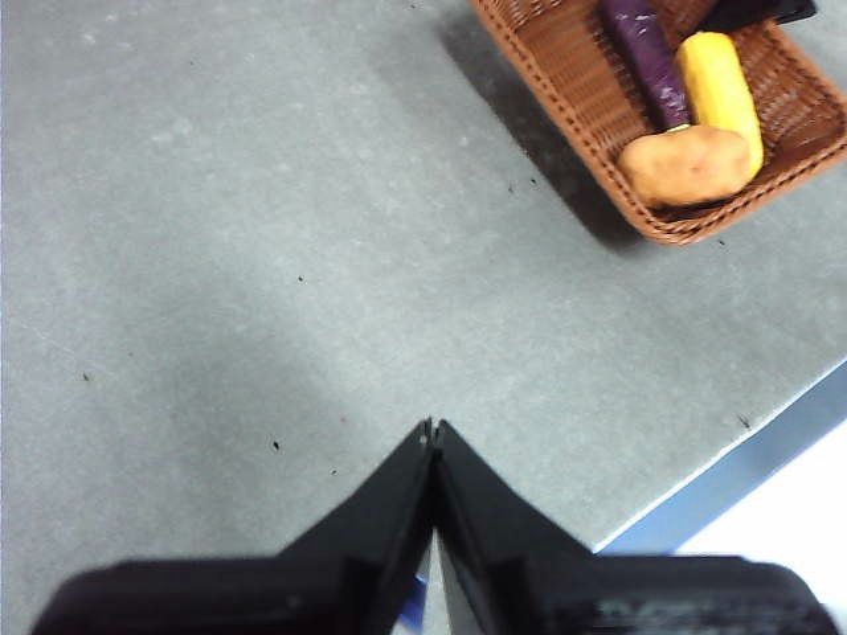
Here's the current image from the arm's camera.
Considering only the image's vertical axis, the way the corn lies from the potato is up.
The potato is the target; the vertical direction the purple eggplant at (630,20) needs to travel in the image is down.
